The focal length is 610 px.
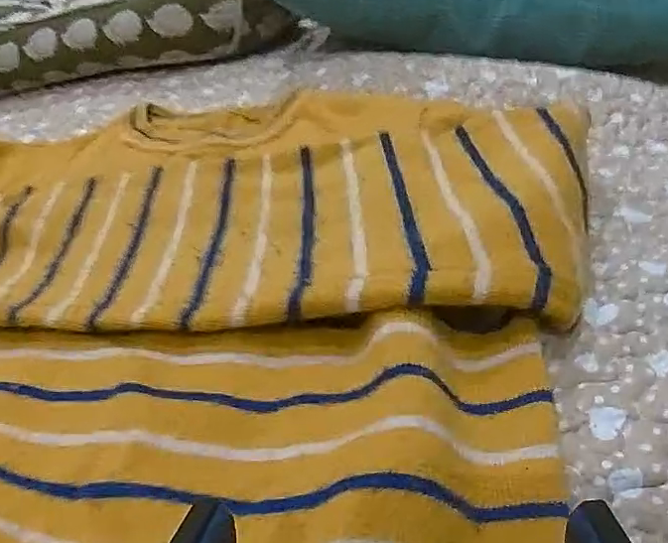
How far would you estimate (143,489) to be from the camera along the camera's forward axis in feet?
0.552

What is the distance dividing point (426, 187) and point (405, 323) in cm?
9.0

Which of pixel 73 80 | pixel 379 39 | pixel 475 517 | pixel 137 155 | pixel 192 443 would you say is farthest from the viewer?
pixel 73 80

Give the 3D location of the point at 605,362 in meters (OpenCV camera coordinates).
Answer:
(0.098, 0.032, 0.204)

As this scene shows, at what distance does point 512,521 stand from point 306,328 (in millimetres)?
103

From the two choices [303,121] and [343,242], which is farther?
[303,121]

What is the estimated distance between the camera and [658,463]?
6.52 inches

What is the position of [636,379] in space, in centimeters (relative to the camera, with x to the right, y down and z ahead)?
(10.7, 3.7, 19.5)

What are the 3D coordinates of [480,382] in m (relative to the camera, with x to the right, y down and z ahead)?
(0.047, 0.035, 0.190)

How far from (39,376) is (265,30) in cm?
42.6

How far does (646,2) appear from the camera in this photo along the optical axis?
15.78 inches

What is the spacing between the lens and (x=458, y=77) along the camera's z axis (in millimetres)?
430

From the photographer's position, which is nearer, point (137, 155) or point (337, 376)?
point (337, 376)

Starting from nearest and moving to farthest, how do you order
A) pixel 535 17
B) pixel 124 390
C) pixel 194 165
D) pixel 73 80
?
1. pixel 124 390
2. pixel 194 165
3. pixel 535 17
4. pixel 73 80

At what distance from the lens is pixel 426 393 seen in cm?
17.2

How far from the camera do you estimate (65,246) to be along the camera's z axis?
0.943 ft

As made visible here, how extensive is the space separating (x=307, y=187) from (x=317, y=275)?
7.8 cm

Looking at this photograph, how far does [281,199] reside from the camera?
0.285 meters

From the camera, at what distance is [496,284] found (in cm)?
20.5

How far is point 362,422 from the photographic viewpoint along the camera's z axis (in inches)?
6.54

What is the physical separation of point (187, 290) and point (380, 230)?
8.0cm

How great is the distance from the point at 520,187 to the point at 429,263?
0.214ft

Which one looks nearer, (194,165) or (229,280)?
(229,280)
